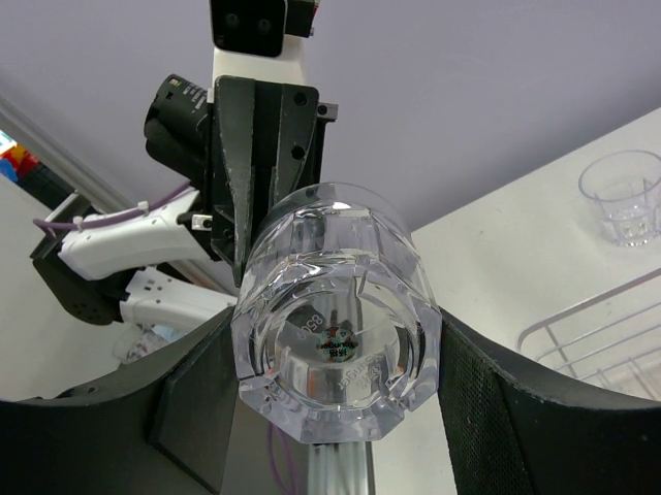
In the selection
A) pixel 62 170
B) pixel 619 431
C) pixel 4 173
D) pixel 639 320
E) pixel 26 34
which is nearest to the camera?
pixel 619 431

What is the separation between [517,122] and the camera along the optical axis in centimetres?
65.8

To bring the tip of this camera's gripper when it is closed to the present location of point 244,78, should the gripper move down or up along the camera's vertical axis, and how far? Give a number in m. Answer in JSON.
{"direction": "up", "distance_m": 0.116}

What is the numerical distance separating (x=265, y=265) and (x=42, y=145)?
0.716 m

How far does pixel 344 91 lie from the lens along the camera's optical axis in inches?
24.56

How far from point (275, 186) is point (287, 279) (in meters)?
0.113

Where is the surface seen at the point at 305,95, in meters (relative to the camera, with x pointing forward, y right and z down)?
(0.233, -0.019, -0.091)

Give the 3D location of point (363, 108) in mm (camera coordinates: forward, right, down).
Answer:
(644, 39, -231)

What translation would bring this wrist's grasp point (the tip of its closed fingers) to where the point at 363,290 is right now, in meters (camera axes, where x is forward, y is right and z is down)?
(-0.036, 0.008, -0.008)

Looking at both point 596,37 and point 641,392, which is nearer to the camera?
point 641,392

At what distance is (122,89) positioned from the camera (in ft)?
2.018

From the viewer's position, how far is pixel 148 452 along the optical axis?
6.9 cm

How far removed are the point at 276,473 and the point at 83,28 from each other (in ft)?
2.242

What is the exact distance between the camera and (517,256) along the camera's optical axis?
0.581m

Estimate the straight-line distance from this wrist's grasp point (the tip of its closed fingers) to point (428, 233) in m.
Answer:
0.602

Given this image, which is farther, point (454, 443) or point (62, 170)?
point (62, 170)

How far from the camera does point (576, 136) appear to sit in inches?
26.50

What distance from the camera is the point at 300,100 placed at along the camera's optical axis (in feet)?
0.768

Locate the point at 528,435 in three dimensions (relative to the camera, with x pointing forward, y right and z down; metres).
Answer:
(0.065, 0.031, 0.029)

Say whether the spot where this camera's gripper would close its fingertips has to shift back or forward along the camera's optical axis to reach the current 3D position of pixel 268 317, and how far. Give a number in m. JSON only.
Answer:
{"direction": "back", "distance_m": 0.034}

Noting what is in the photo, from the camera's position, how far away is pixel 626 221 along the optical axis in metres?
0.510

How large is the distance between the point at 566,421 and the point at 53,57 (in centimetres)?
76.0

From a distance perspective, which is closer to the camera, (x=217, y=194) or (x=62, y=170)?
(x=217, y=194)

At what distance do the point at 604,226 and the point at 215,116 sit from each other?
0.510m

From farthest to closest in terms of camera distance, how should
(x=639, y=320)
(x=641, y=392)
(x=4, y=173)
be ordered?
(x=4, y=173) → (x=639, y=320) → (x=641, y=392)

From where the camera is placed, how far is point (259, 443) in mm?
625

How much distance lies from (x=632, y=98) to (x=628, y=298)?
37.0 centimetres
